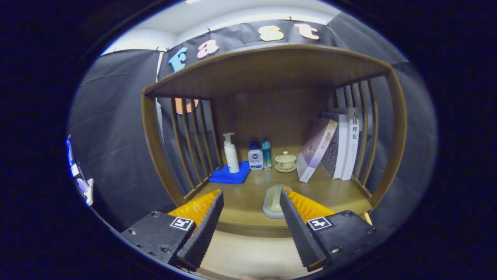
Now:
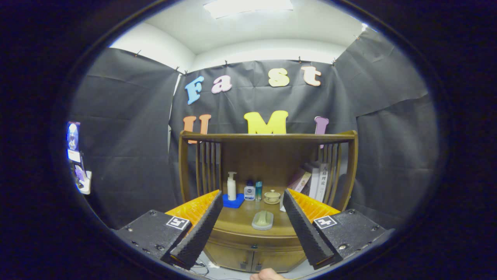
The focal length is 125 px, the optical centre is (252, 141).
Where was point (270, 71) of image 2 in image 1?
[259, 29]
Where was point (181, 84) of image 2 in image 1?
[163, 60]
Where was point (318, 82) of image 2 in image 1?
[316, 36]
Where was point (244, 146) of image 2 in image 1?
[239, 98]
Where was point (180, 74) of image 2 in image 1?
[161, 52]
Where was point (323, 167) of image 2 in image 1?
[352, 113]
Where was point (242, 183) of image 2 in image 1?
[244, 148]
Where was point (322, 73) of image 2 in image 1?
[319, 30]
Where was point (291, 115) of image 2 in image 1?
hidden
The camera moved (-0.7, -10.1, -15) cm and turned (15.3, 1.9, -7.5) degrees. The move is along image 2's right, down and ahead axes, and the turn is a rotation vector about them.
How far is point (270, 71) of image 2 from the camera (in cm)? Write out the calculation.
In image 1: (259, 29)
Lens distortion: too large to triangulate
Depth by eye: about 94.2 cm
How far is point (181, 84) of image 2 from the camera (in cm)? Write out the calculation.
In image 1: (163, 60)
Lens distortion: too large to triangulate
Depth by eye: about 113.7 cm
